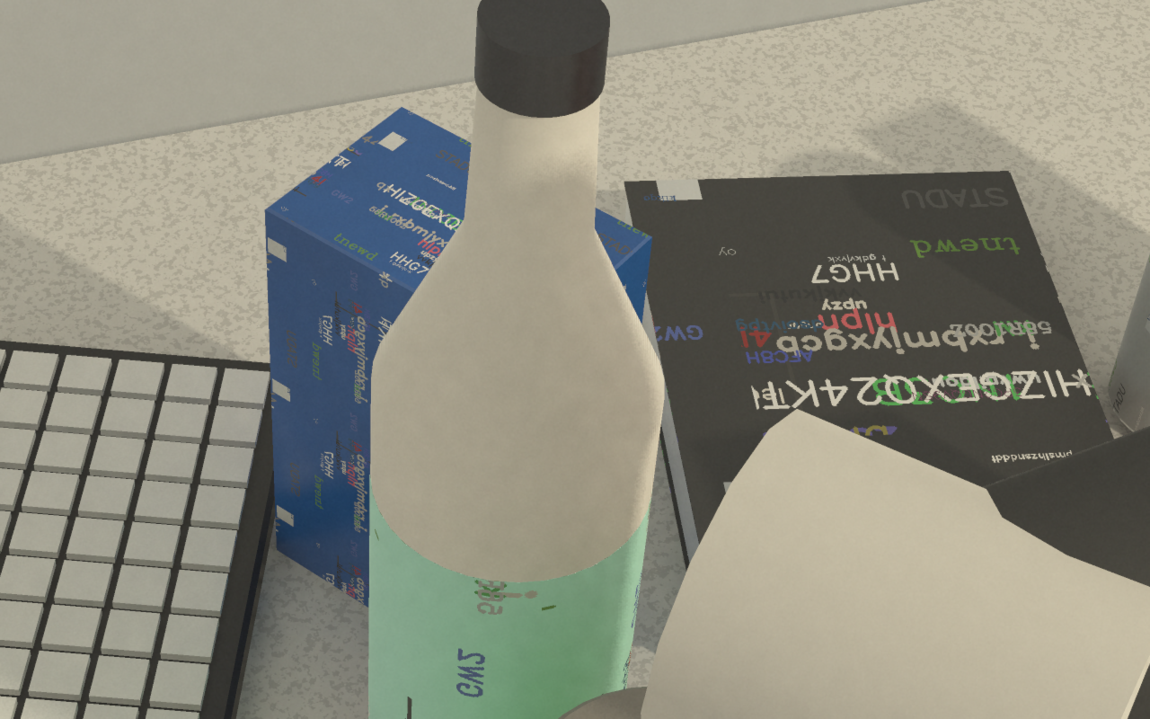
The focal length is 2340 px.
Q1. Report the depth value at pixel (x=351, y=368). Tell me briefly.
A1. It's roughly 71.3 centimeters from the lens.

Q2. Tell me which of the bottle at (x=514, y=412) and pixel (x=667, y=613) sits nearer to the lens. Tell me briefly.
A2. Should be the bottle at (x=514, y=412).

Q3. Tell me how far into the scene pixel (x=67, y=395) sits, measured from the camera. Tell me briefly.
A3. Roughly 82.5 centimeters from the viewpoint.

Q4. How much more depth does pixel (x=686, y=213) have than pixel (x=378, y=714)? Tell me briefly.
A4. 22.3 centimeters, approximately.

